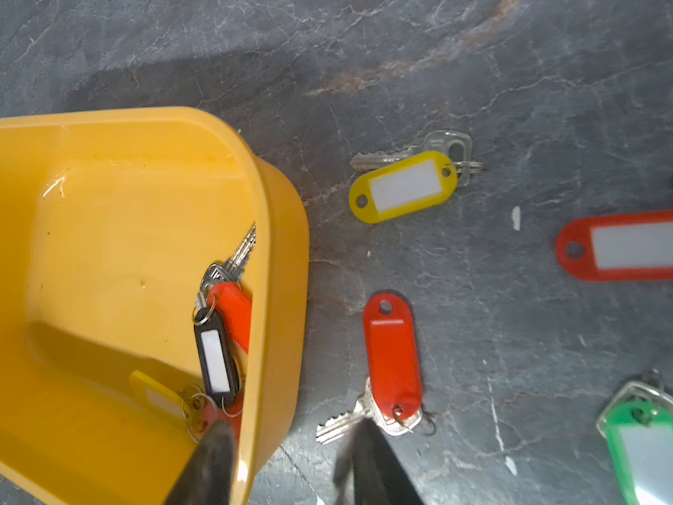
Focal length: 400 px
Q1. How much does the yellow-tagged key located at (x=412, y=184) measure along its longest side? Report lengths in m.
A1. 0.05 m

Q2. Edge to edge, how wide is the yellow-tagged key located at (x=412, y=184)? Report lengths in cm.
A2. 2 cm

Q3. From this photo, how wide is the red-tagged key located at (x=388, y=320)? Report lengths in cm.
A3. 2 cm

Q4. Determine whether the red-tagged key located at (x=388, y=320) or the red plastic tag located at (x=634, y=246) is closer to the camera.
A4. The red plastic tag

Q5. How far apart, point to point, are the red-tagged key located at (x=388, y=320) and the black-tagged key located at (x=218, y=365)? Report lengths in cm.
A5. 9 cm

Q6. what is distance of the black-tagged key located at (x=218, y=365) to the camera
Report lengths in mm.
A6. 208 mm

